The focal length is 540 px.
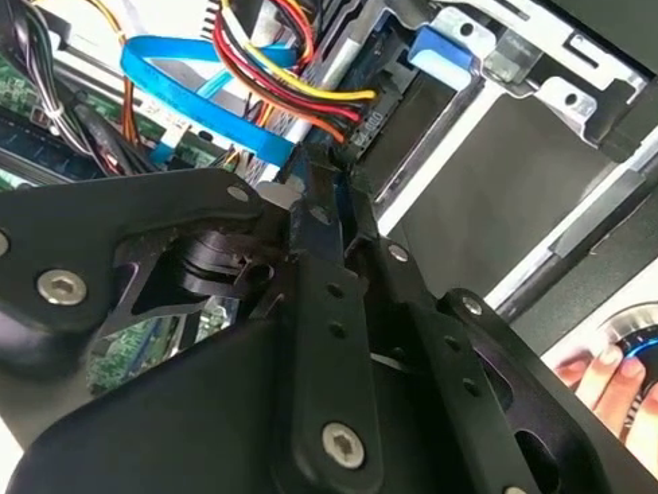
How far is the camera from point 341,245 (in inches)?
4.48

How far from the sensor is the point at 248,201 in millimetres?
111

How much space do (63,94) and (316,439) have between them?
215 millimetres

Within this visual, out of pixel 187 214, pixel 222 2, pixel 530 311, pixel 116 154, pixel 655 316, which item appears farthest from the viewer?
pixel 655 316

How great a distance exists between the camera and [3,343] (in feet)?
0.210

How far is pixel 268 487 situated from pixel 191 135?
0.879 feet

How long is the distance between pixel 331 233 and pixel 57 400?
6.4 centimetres

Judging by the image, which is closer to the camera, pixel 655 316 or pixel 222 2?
pixel 222 2

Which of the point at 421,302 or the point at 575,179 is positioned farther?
the point at 575,179

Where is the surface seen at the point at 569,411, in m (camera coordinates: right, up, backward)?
(0.043, -0.030, -0.101)

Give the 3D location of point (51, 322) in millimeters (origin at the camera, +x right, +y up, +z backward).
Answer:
(-34, -9, -64)

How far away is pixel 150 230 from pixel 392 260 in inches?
2.24

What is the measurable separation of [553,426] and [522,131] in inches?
6.18

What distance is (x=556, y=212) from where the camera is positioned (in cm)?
18.1

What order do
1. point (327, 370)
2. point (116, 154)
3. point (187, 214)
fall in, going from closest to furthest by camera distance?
point (327, 370)
point (187, 214)
point (116, 154)

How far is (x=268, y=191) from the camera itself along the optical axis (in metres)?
0.128

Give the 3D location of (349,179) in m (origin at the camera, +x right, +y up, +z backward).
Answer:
(0.005, 0.018, -0.145)

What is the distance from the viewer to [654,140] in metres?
0.143

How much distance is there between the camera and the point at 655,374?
0.380m

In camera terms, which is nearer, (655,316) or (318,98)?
(318,98)

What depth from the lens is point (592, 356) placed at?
41.1 cm

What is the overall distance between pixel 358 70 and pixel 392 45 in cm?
1.2

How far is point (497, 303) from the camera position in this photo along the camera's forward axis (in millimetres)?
175
